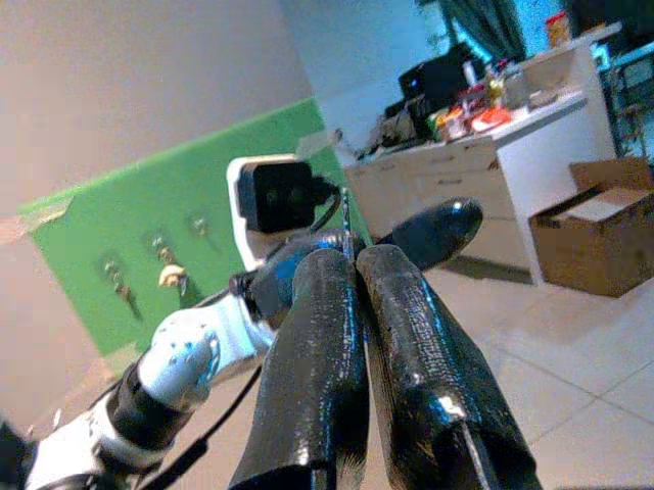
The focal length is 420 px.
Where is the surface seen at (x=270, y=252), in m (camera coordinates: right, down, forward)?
(-0.032, 0.008, 0.238)

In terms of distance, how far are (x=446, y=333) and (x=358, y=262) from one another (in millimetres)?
33

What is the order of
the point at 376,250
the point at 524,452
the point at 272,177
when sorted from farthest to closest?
1. the point at 272,177
2. the point at 376,250
3. the point at 524,452

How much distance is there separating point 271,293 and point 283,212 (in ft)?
0.18

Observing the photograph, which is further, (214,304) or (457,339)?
(214,304)

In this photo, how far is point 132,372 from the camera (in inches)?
11.10

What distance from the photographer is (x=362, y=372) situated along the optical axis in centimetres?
6.1

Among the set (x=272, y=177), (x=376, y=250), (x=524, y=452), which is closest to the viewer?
(x=524, y=452)

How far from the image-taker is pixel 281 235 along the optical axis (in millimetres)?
243

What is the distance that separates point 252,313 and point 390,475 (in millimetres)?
186

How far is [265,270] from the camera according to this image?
0.721ft

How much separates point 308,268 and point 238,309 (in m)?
0.19

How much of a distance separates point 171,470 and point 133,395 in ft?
0.27

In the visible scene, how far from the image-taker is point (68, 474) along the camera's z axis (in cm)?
26.8

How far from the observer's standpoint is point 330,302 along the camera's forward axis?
0.07 m

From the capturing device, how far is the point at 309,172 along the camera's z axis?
0.824 feet

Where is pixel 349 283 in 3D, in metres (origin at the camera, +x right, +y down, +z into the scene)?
(0.005, 0.009, 0.079)

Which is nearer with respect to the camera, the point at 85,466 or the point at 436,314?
the point at 436,314

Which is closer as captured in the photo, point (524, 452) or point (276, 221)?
point (524, 452)

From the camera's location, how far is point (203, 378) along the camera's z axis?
274 millimetres

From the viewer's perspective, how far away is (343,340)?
0.06 m

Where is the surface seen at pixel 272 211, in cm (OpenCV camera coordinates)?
(-3.1, -1.6, 23.7)

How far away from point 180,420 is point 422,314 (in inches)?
10.71
